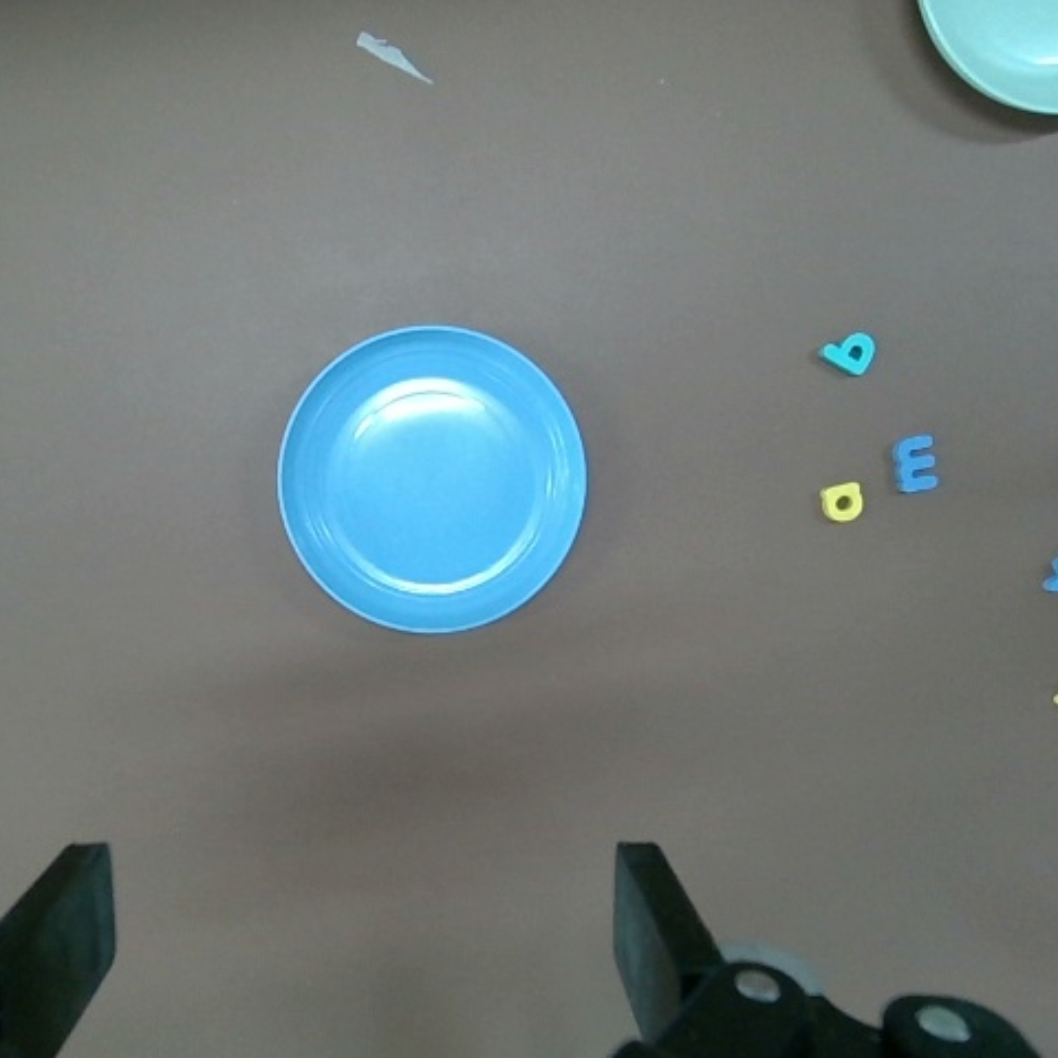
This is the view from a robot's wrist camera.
depth from camera for the blue plate at (435,481)
=> 566 mm
Does the blue plate at (435,481) fit in 100 mm of space side to side?
=> No
